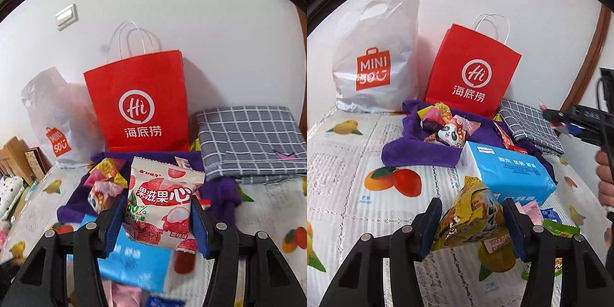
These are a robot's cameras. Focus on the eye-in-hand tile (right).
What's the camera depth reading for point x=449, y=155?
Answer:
23 cm.
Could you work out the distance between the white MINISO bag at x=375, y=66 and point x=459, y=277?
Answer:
40 cm.
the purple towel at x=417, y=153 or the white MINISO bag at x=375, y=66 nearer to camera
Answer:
The purple towel.
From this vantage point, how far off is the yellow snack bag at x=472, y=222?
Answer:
8 cm.
